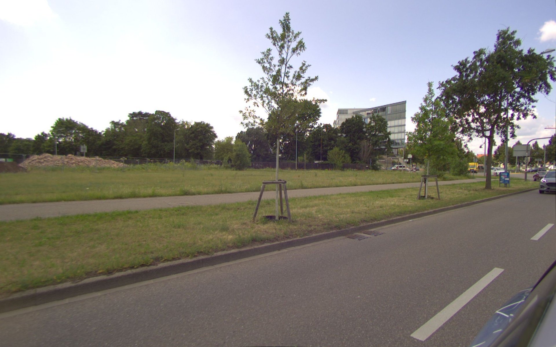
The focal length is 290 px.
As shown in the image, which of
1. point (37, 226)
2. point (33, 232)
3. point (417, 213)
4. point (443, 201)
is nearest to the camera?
point (33, 232)

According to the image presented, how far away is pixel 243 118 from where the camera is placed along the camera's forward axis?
7446mm

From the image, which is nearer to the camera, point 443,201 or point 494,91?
point 443,201

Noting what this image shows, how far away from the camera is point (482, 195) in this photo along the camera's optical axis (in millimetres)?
14966

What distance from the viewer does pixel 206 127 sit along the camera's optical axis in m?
75.5

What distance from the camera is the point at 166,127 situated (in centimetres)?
7995

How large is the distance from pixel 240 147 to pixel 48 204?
42.9m

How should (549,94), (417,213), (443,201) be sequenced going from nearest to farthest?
1. (417,213)
2. (443,201)
3. (549,94)

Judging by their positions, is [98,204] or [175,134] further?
[175,134]

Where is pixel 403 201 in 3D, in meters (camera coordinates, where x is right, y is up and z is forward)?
(5.44, -1.28, 12.11)

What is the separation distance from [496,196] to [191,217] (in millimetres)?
16041

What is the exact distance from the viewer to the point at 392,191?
17.0 metres

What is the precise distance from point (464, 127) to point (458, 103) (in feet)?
7.05

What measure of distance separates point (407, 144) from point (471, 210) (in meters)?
3.99

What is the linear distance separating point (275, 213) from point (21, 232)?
19.1 feet

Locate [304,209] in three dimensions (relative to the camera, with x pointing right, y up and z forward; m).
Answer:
(1.04, -1.29, 9.81)

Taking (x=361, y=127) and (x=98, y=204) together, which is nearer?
(x=98, y=204)

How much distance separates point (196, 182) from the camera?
22.5m

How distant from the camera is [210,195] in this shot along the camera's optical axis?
41.6 feet

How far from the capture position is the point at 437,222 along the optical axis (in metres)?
8.24

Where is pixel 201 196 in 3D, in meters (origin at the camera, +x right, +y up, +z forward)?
(-3.09, -1.08, 12.31)

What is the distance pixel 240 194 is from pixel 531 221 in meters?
10.4

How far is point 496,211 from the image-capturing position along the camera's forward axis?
10.5 metres
